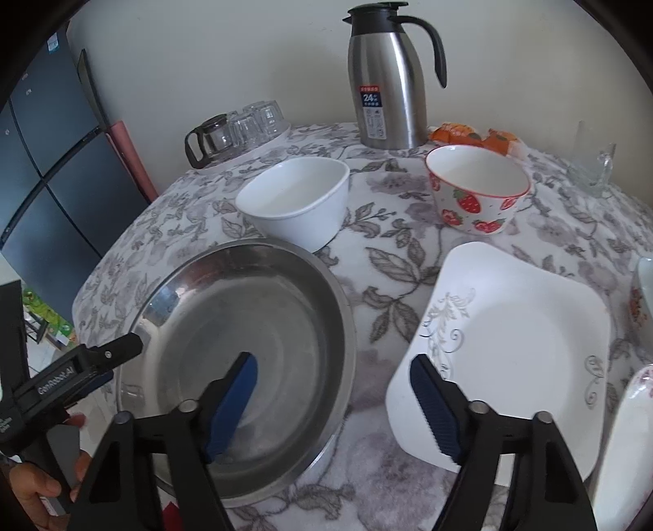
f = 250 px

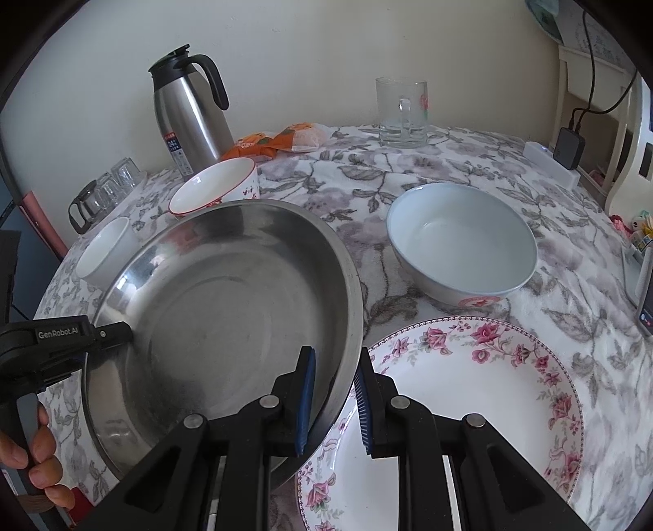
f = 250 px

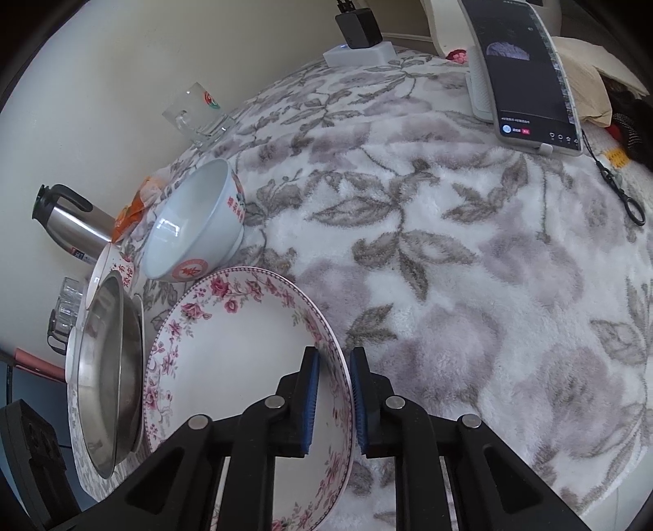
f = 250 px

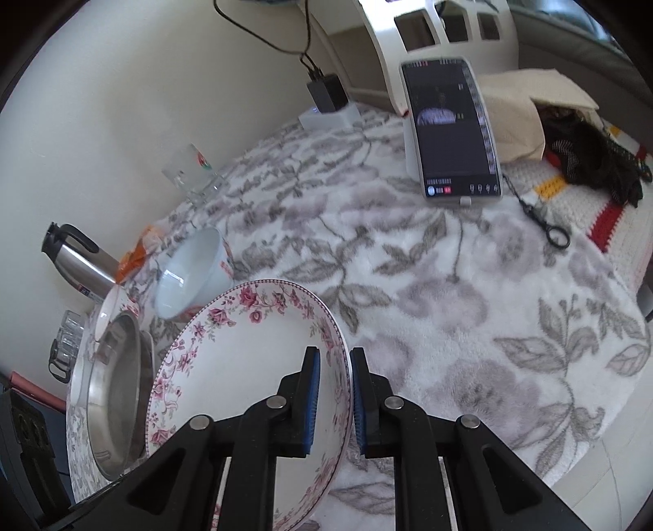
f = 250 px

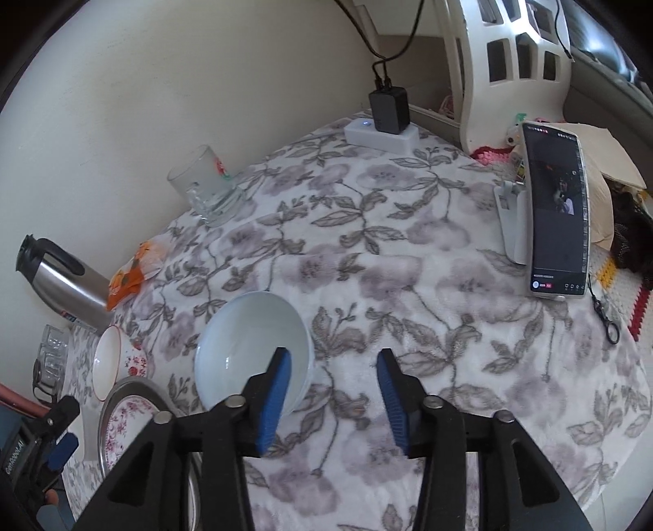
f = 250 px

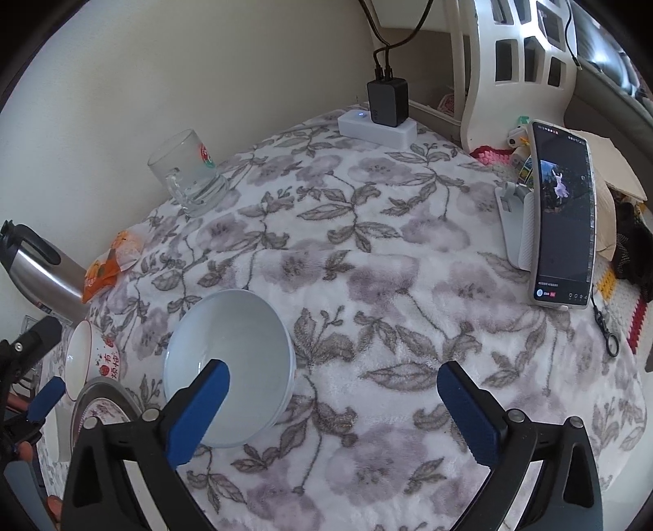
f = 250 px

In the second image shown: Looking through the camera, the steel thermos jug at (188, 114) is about 30.6 centimetres away.
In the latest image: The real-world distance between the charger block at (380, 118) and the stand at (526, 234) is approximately 24.1 centimetres.
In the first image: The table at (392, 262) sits 22.6 centimetres from the camera.
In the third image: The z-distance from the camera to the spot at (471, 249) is 12.1 centimetres.
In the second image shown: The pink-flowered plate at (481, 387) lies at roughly 13.6 centimetres from the camera.
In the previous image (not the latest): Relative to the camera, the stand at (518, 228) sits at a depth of 17.4 centimetres.
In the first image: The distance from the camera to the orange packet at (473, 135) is 30.0 centimetres.
